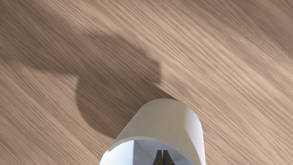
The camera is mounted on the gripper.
Pointing the fingers straight at the mug calls for a shift of 1 mm to the right and 13 mm up.
Along the gripper's pointing direction, the mug lies ahead of the fingertips by 17 mm.
